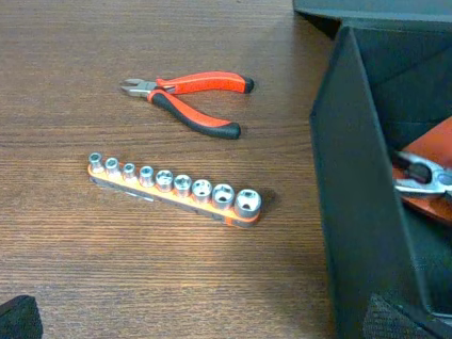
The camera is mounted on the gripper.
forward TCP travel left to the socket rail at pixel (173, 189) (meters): 0.138
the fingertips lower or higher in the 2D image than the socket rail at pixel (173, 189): lower
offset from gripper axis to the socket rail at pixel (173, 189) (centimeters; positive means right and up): -2.1, -2.9
